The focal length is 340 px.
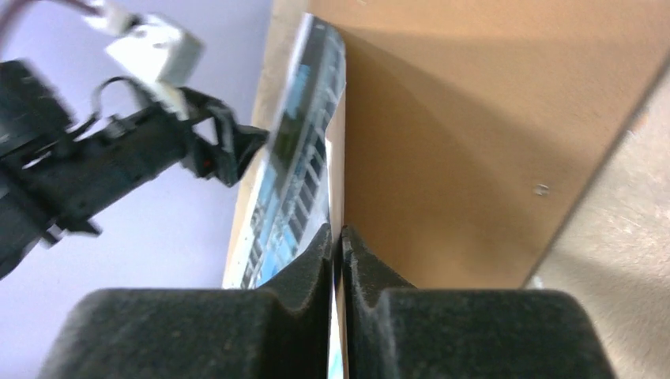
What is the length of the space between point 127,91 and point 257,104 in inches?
6.24

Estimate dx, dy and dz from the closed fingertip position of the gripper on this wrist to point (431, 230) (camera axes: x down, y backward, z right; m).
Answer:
(0.005, -0.046, 0.053)

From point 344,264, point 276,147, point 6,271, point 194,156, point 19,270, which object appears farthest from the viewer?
point 19,270

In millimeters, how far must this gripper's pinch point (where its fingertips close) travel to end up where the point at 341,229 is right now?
17

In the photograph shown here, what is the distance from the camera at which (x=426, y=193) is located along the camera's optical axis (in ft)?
0.66

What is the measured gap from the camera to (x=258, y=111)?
0.45m

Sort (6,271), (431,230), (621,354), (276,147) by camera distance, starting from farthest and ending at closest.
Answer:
(276,147), (6,271), (431,230), (621,354)

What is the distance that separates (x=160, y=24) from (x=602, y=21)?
0.875 feet

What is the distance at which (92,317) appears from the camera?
0.03m

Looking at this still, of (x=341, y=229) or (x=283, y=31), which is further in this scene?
(x=283, y=31)

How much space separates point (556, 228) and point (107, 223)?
0.53 m

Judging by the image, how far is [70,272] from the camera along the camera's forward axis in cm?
47.3

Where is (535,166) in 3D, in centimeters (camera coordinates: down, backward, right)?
(-1.2, -14.9, 8.5)

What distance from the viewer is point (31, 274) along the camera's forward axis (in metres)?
0.45

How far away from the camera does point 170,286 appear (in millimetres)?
554

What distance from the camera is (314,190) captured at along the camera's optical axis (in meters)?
0.30

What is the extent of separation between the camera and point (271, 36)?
1.410 feet

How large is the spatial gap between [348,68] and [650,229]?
22.2 cm

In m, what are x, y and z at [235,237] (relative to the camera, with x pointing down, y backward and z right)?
(0.060, -0.490, -0.151)

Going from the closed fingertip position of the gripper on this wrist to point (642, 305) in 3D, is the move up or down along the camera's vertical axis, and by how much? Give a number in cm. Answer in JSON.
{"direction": "down", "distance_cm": 2.3}

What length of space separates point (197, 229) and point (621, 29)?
0.54 m

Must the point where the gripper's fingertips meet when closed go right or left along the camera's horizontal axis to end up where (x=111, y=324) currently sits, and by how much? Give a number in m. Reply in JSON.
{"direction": "left", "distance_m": 0.020}

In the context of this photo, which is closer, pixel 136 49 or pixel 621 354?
pixel 621 354

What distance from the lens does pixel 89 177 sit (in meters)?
0.27

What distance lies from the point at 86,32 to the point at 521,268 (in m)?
0.49

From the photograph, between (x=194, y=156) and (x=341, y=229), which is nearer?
(x=341, y=229)

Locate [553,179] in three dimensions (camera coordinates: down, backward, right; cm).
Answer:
(-0.7, -14.3, 8.9)
